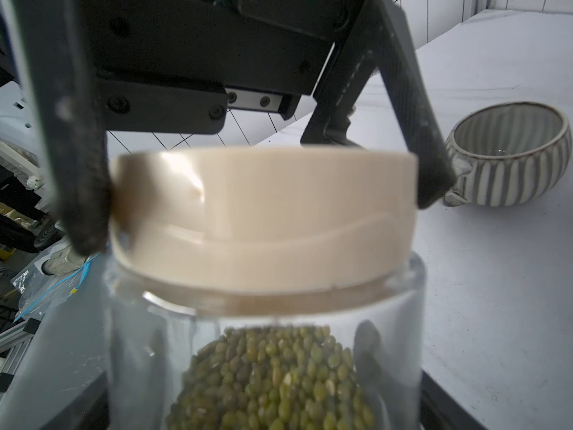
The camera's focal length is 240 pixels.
- What is the distance between the camera and the point at column 391, row 384? [centimeters] Roughly is fine. Just the number.
= 9
- What is the distance between the camera and the point at column 524, row 63? [centimeters] Roughly is fine. Just the number.
= 44
- What is the distance between the camera and the point at column 492, row 227? [centimeters] Roughly is fine. Just the number.
= 30
- What is the distance between the camera and the point at column 511, row 346? [centimeters] Roughly is fine. Just the number.
= 23
- What is the distance between the camera and the point at column 493, row 387? [centimeters] Roughly is fine. Just the number.
= 22
- What is the distance between the camera and the point at column 473, row 135? [centimeters] Roughly is fine. Just the number.
= 31
- What's the depth to the point at column 126, row 49? [centimeters] Roughly is fine. Just the number.
= 8
- I need the actual distance from the point at column 524, row 63 to the point at column 473, row 135, not the on-screen one. [centimeters] Roughly is fine. Just the number.
= 25
